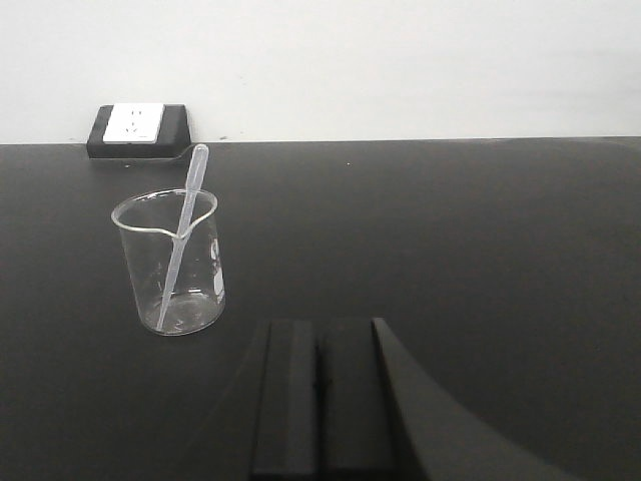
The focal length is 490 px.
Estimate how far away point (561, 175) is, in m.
0.697
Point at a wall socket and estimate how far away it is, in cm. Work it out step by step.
Pixel: (134, 122)
Endpoints: (108, 123), (160, 123)
Span in the image = 160 − 108 = 52 px
Real span ≈ 8.7 cm
Distance from the camera = focal length × real span ÷ span in the image = 490 × 8.7 ÷ 52 = 82.0 cm
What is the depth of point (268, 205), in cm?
62.8
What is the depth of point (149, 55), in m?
0.831
